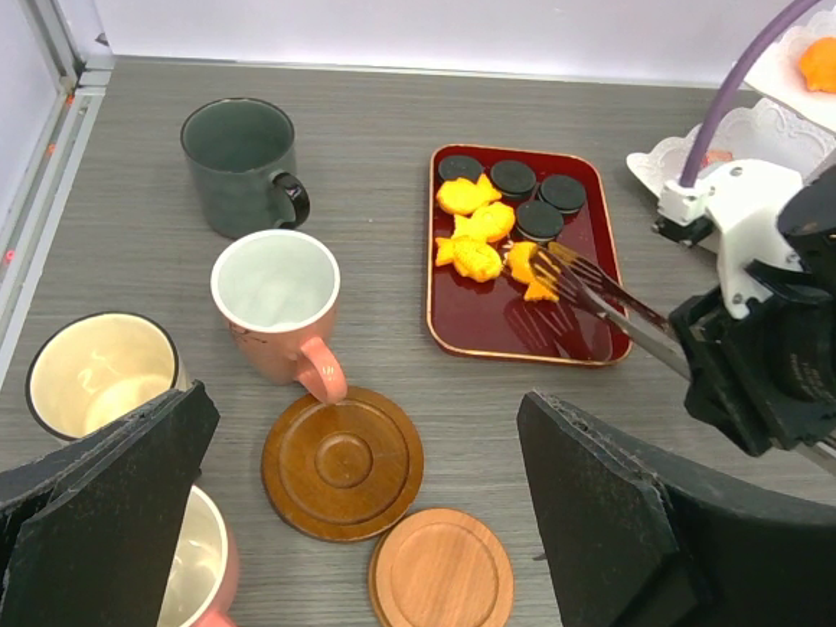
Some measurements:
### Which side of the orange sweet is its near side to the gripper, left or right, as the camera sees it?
left

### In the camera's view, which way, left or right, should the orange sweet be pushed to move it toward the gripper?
left

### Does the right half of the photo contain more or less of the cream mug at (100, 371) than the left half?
less

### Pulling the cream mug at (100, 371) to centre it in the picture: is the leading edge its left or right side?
right

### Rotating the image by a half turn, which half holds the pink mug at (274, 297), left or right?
right

